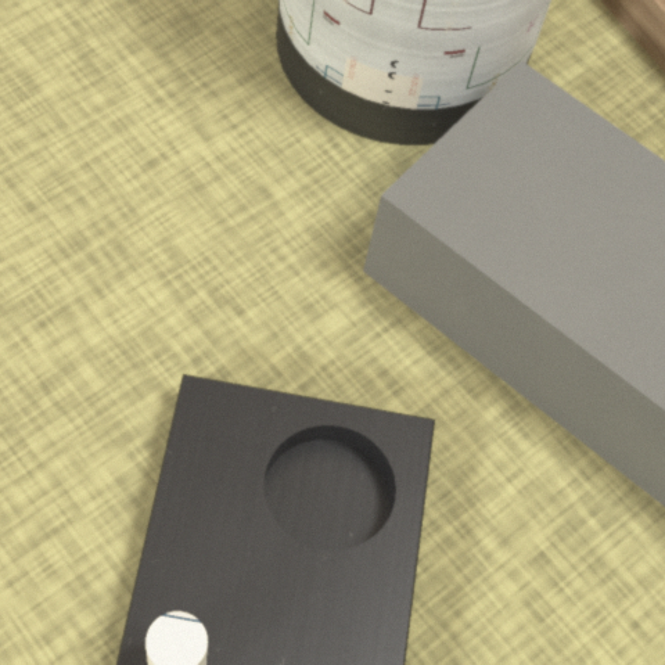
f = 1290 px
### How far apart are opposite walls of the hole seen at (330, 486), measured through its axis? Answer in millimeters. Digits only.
27

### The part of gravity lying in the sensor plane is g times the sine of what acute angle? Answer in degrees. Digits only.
28

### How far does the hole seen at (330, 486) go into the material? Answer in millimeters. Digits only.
8

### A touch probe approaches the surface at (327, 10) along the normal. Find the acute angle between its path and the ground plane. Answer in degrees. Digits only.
0

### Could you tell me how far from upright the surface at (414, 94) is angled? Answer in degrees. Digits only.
0

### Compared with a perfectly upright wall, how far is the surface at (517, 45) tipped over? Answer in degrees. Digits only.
0

